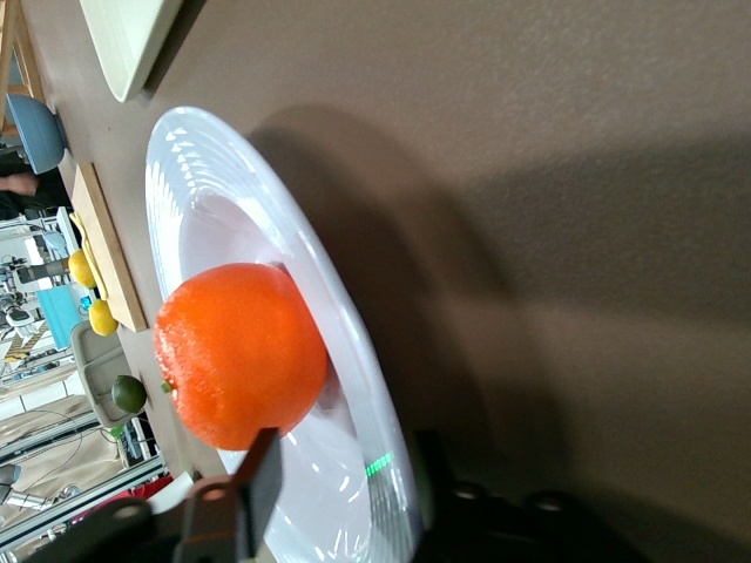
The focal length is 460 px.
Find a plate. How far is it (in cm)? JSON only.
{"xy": [220, 208], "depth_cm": 19.0}
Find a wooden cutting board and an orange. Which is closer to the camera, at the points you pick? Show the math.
Wooden cutting board: pixel (89, 205), depth: about 63.2 cm
Orange: pixel (238, 343), depth: about 15.3 cm
Compare the depths: 15.3 < 63.2
Closer to the camera: orange
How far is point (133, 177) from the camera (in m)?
0.42
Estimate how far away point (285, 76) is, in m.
0.16
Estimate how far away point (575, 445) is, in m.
0.11
